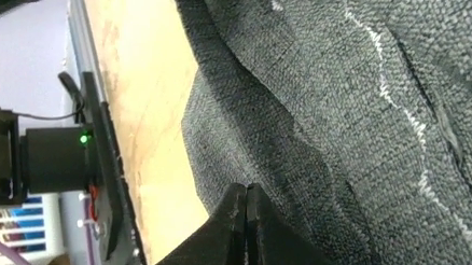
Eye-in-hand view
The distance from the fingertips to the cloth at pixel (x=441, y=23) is 9 centimetres.
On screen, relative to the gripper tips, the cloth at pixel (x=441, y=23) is higher.
